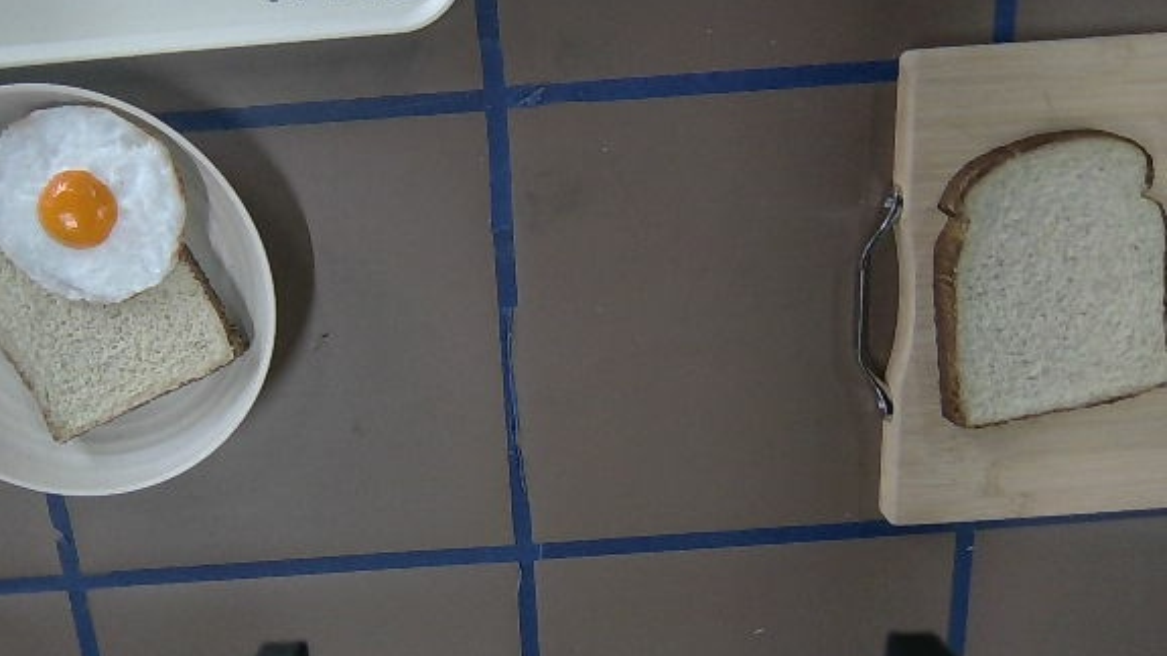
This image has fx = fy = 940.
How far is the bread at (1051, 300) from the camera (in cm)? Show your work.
Real span ≈ 13.4 cm
Endpoints: (1043, 134), (1057, 410)
Span in pixels = √((1057 − 1043)² + (410 − 134)²) = 276 px
Distance = focal length × real span ÷ span in pixels = 940 × 13.4 ÷ 276 = 45.6 cm
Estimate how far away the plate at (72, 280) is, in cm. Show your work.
Real span ≈ 19.9 cm
Endpoints: (72, 88), (72, 494)
Span in pixels = 494 − 88 = 406 px
Distance = focal length × real span ÷ span in pixels = 940 × 19.9 ÷ 406 = 46.1 cm
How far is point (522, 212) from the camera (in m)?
0.458
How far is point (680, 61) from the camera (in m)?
0.438
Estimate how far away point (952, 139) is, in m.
0.435
